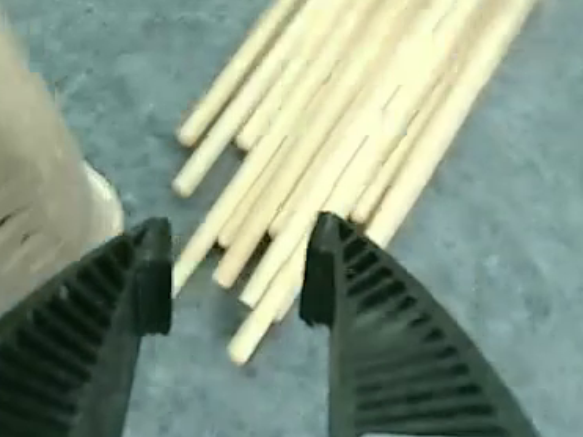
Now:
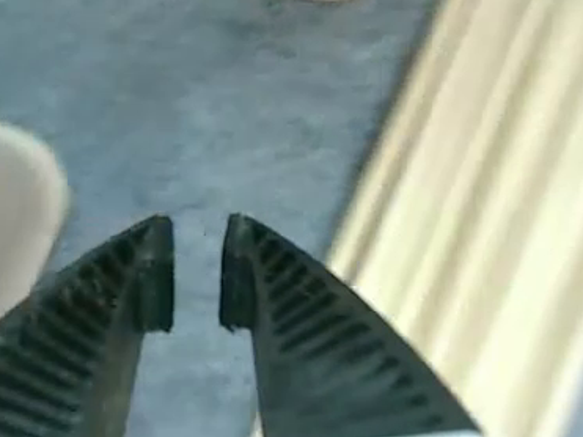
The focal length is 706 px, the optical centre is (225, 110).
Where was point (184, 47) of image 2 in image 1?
out of view
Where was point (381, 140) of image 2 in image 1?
out of view
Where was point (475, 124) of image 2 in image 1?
out of view
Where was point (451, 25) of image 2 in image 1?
out of view
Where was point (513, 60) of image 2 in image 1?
out of view
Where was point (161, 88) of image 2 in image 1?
out of view
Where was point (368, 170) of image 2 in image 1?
out of view
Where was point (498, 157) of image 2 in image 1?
out of view
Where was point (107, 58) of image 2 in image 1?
out of view
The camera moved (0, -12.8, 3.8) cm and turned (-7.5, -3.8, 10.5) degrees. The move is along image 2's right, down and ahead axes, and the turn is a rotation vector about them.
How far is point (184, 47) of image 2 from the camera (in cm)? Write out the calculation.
In image 1: out of view, so can't triangulate
Depth by eye ≈ 20.7 cm
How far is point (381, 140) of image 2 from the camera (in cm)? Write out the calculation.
In image 1: out of view, so can't triangulate
Depth by eye ≈ 19.5 cm
